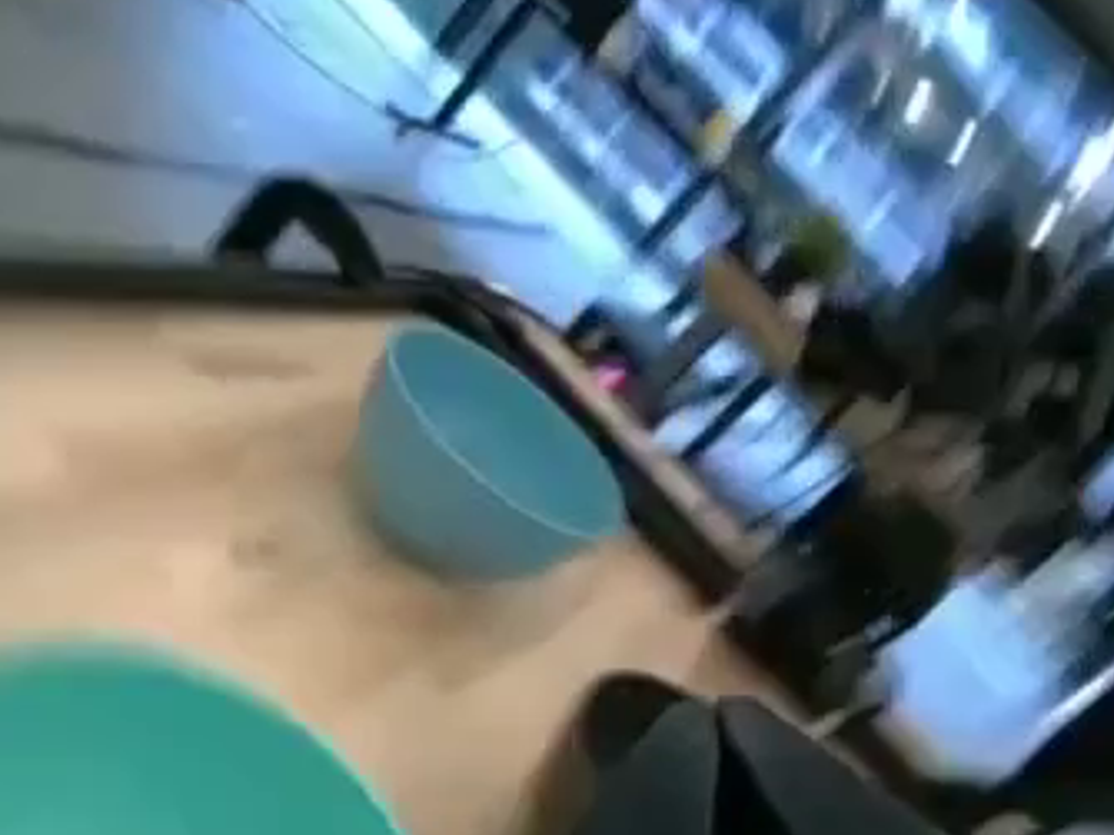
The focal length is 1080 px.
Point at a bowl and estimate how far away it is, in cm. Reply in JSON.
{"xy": [447, 500], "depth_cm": 49.4}
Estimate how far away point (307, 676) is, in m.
0.431
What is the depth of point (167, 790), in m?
0.291
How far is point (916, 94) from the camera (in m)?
4.060
